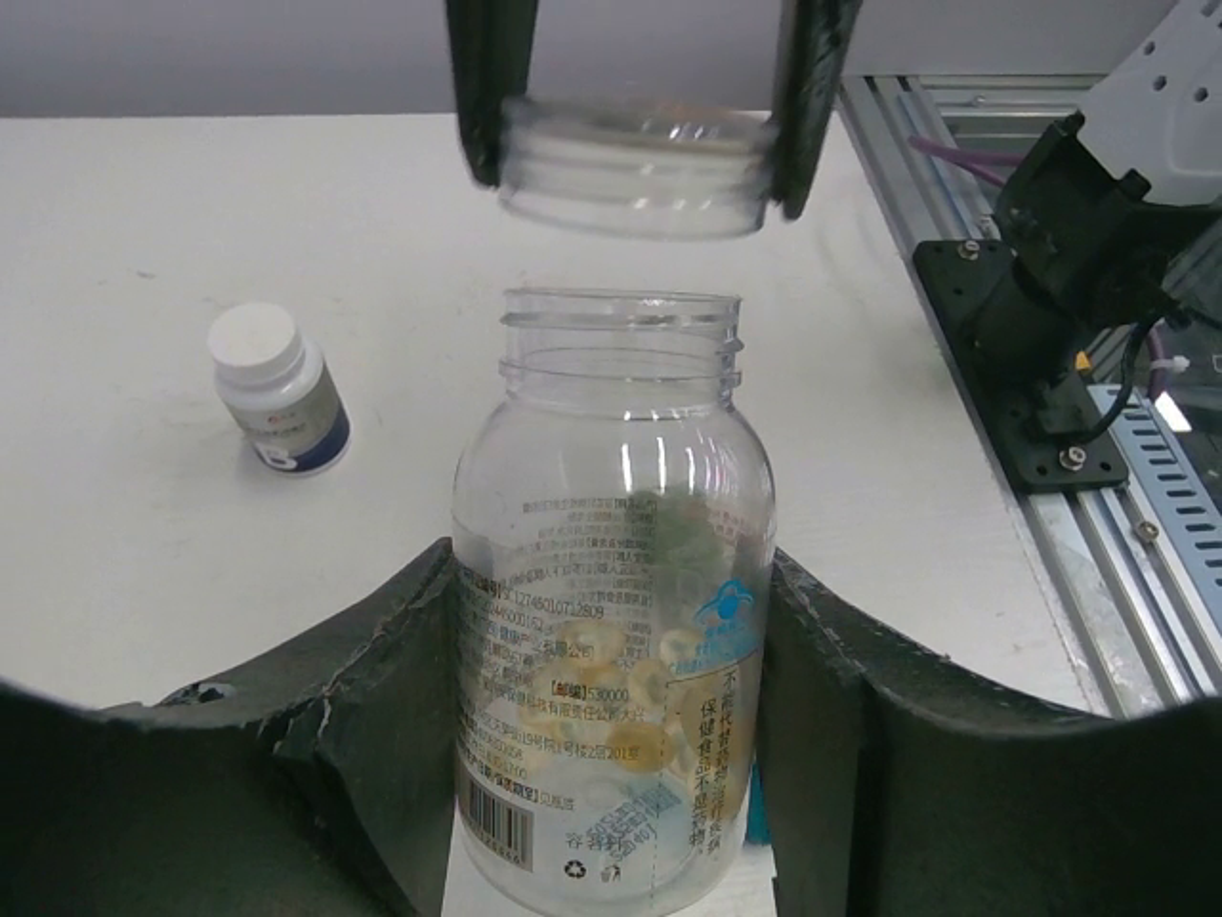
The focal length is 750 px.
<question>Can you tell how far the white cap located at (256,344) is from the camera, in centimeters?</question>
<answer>I'd say 33.4 centimeters.</answer>
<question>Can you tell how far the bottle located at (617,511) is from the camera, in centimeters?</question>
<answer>I'd say 9.8 centimeters.</answer>
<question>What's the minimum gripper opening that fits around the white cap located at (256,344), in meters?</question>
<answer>0.038 meters wide.</answer>
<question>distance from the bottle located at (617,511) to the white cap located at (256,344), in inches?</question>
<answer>About 11.5 inches apart.</answer>
